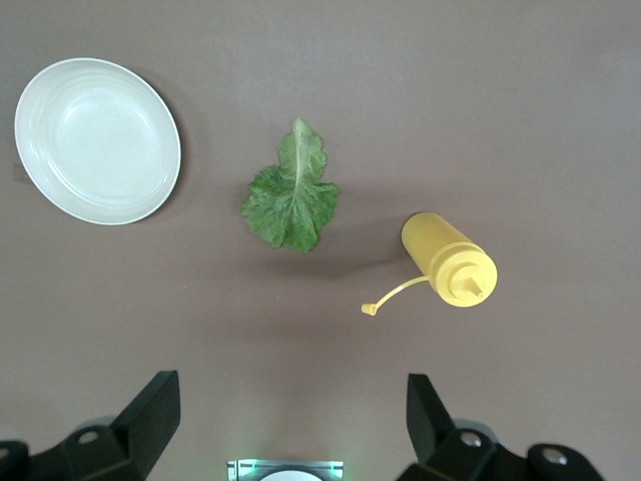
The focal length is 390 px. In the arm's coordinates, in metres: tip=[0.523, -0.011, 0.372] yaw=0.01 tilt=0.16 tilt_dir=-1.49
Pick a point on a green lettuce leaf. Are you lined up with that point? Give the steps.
Green lettuce leaf: pixel (287, 207)
Spot straight below the gripper: (308, 212)
Gap right in the picture ≈ -0.027 m
Gap up in the picture ≈ 0.008 m
Picture right, in the arm's axes = (cos(yaw), sin(yaw)) = (cos(0.01), sin(0.01)) = (1.000, 0.010)
Picture up, in the arm's axes = (-sin(yaw), cos(yaw)) = (-0.010, 1.000)
Move = gap right * picture right + gap up * picture up = -0.027 * (1.000, 0.010) + 0.008 * (-0.010, 1.000) = (-0.027, 0.008) m
New position = tip + move = (0.523, -0.011) + (-0.027, 0.008) = (0.496, -0.003) m
Length of the move = sqrt((-0.027)^2 + 0.008^2) = 0.028 m
Lined up (within 0.02 m)? 0.028 >= 0.02, so no
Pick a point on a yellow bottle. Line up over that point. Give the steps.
Yellow bottle: pixel (459, 271)
Spot straight below the gripper: (308, 212)
Gap right in the picture ≈ 0.146 m
Gap up in the picture ≈ -0.026 m
Picture right, in the arm's axes = (cos(yaw), sin(yaw)) = (cos(0.01), sin(0.01)) = (1.000, 0.010)
Picture up, in the arm's axes = (-sin(yaw), cos(yaw)) = (-0.010, 1.000)
Move = gap right * picture right + gap up * picture up = 0.146 * (1.000, 0.010) + (-0.026) * (-0.010, 1.000) = (0.146, -0.025) m
New position = tip + move = (0.523, -0.011) + (0.146, -0.025) = (0.669, -0.036) m
Length of the move = sqrt(0.146^2 + (-0.025)^2) = 0.148 m
Lined up to begin with (within 0.02 m)? 0.148 >= 0.02, so no
